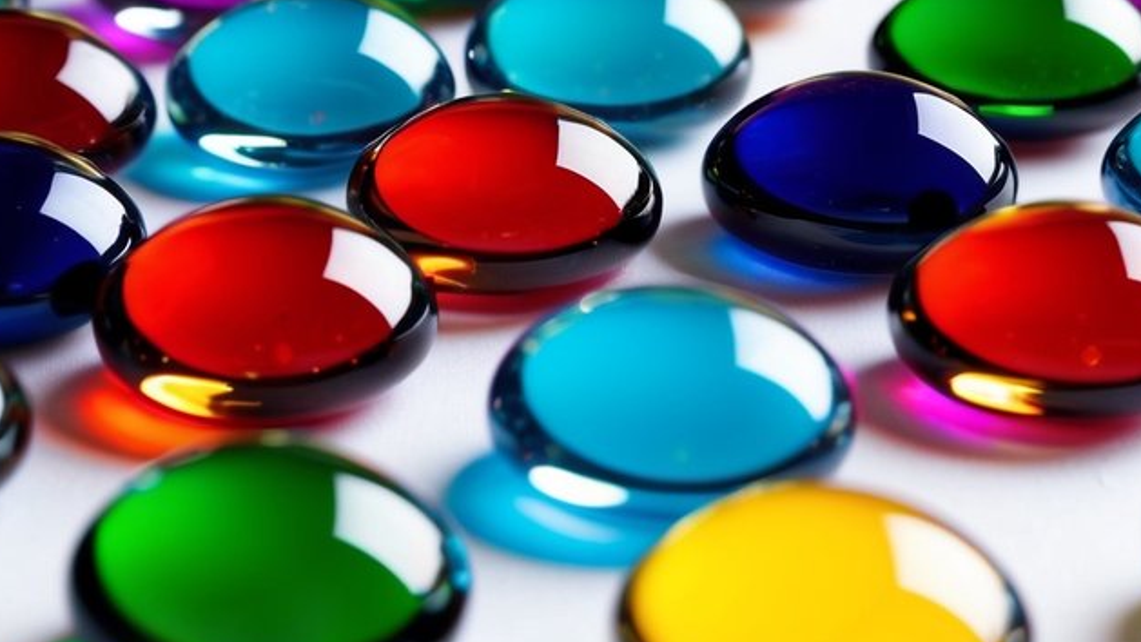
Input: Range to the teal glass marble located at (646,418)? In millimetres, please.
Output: 332
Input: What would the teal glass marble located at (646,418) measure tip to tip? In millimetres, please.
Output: 32
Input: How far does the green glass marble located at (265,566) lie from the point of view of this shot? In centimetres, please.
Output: 31.3
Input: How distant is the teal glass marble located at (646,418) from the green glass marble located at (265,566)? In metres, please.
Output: 0.036
